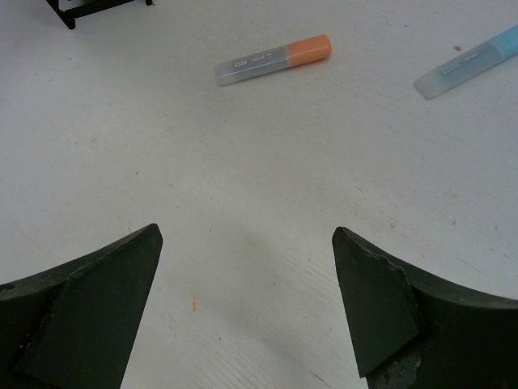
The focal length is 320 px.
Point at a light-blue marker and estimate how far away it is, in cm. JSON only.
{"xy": [494, 52], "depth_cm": 28.6}
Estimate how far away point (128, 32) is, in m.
0.375
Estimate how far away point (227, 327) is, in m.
0.245
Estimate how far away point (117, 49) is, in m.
0.367
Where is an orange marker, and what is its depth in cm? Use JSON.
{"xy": [313, 49], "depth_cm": 31.1}
